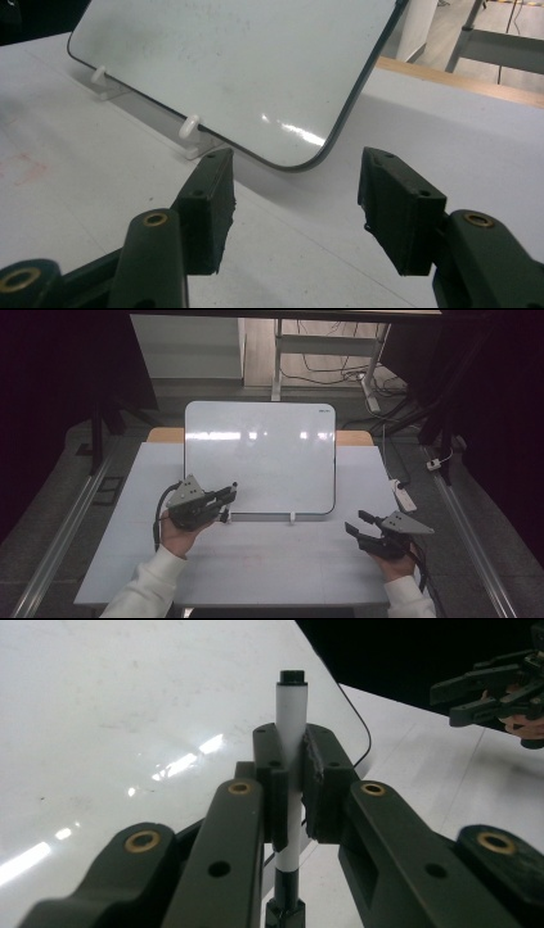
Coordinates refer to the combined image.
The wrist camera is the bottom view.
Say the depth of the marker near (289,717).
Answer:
Around 100 millimeters.
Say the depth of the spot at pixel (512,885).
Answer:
Around 50 millimeters.
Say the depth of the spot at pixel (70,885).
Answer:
Around 157 millimeters.
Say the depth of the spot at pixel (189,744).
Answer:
Around 223 millimeters.
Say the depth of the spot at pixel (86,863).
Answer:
Around 164 millimeters.
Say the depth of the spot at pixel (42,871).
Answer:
Around 153 millimeters.
